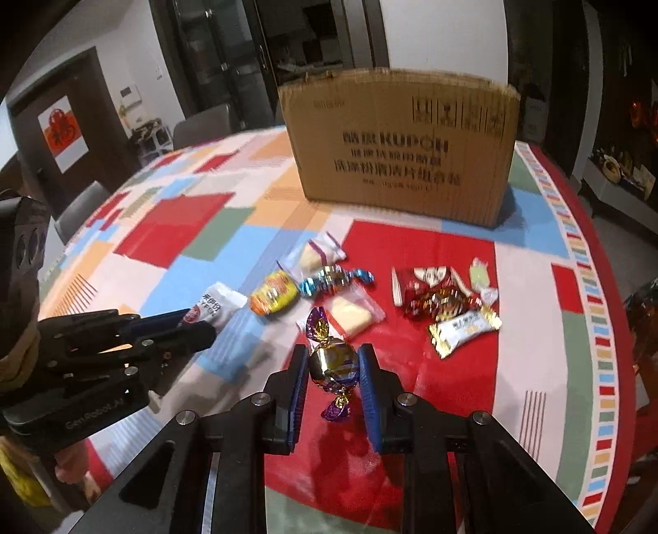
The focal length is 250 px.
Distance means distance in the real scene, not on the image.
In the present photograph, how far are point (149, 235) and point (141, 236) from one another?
1.17 inches

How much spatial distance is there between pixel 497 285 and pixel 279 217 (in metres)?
0.258

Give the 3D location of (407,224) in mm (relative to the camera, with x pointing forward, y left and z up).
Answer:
(261, -81, 64)

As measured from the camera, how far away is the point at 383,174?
0.242 meters

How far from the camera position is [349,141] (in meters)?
0.225

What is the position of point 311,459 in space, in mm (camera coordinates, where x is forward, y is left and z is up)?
(137, 14, -116)

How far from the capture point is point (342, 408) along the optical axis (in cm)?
10.9

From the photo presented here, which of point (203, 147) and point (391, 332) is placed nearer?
point (391, 332)

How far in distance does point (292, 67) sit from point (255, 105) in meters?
2.016

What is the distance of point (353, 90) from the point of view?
17.7cm

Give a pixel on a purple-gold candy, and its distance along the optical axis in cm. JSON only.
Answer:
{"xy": [332, 364], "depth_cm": 11.2}

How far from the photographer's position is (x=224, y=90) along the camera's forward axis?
1.313 m

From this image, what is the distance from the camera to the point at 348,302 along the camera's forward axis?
20.1 cm

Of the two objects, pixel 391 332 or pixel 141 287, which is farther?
pixel 141 287

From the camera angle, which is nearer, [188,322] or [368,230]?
[188,322]

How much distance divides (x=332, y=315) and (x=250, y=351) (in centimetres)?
7.4

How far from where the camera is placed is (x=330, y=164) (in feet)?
0.846

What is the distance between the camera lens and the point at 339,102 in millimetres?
193
